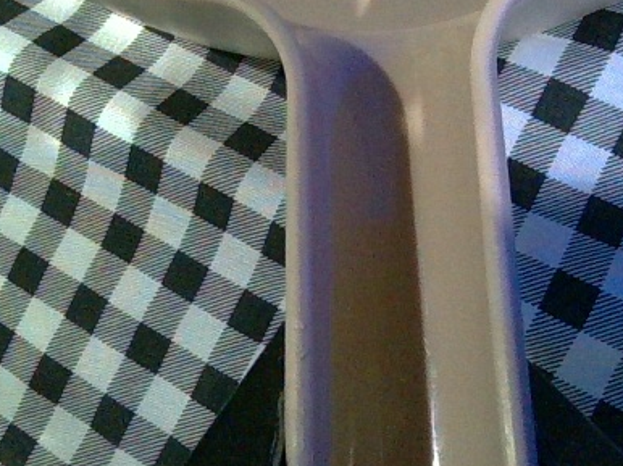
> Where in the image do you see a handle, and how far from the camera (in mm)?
(404, 323), 98 mm
